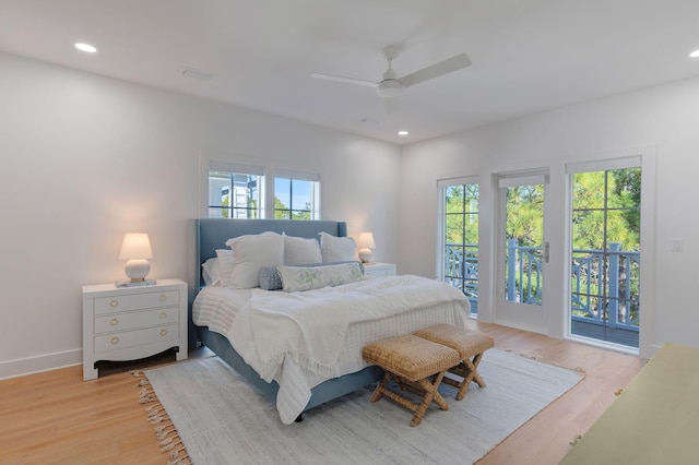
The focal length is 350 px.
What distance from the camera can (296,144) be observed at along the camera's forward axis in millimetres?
4652

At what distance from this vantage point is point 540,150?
4.24m

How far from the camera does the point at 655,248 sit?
11.3 ft

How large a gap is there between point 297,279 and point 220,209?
154 cm

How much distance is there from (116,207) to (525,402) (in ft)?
12.9

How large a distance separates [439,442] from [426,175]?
4125 mm

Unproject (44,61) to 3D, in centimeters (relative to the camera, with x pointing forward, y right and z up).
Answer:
(304, -262, 147)

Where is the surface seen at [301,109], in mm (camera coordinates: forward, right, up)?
(4195, -563, 1457)

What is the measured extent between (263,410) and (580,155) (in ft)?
13.3

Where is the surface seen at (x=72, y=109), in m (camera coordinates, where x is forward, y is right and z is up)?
(3.18, -2.49, 1.10)

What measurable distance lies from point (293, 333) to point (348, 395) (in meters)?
0.87

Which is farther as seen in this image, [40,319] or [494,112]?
[494,112]

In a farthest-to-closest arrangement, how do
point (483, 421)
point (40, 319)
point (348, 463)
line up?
point (40, 319), point (483, 421), point (348, 463)

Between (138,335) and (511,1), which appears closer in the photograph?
(511,1)

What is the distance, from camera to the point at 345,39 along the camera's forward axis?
263cm

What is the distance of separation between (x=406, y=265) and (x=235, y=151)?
3229mm

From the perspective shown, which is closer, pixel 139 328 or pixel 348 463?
pixel 348 463

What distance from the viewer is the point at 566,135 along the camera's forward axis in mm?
4012

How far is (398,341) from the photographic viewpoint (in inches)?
98.7

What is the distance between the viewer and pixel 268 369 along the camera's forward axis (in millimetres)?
2133

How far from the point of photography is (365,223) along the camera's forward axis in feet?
17.9

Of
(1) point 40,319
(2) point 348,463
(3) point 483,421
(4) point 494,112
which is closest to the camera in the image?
(2) point 348,463

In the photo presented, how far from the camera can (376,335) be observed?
2570 mm
